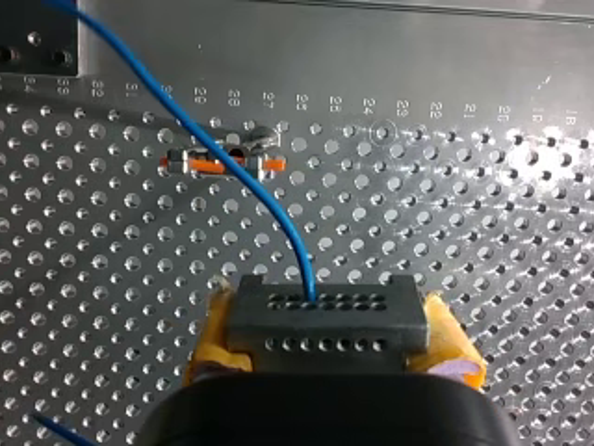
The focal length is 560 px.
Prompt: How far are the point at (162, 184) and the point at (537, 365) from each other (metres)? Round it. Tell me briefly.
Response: About 0.27 meters apart.

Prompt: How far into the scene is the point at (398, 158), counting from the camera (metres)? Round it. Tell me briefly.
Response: 0.34 meters from the camera.

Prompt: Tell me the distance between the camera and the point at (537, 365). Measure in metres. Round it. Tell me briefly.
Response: Depth: 0.36 meters.

